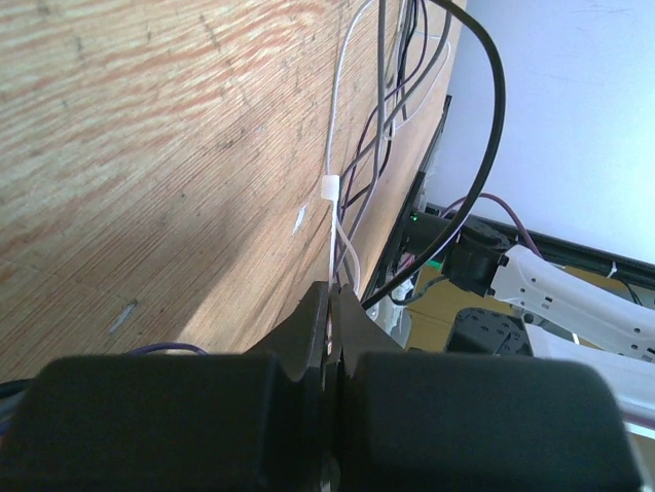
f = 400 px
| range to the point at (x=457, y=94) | 73.8 centimetres |
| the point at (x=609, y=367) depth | 34.2 centimetres |
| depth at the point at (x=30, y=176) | 6.6 centimetres |
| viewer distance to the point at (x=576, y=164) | 73.1 centimetres |
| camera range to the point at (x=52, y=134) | 6.8 centimetres |
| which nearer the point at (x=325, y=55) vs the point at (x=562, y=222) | the point at (x=325, y=55) |
